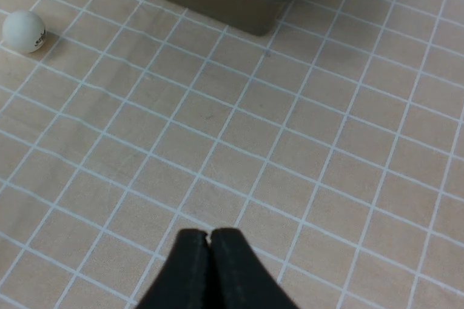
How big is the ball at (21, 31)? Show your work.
Actual size ≈ 4.0 cm
Edge pixels: (2, 35), (44, 27)
Apparent size = √((44 - 2)² + (35 - 27)²) = 43 px
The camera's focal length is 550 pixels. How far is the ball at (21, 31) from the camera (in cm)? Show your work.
Distance = focal length · actual size / apparent size = 550 · 4.0 / 43 = 51.2 cm
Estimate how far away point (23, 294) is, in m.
0.423
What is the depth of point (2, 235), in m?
0.447
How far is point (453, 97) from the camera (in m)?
0.526
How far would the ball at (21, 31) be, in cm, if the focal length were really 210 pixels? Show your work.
Distance = focal length · actual size / apparent size = 210 · 4.0 / 43 = 19.5 cm
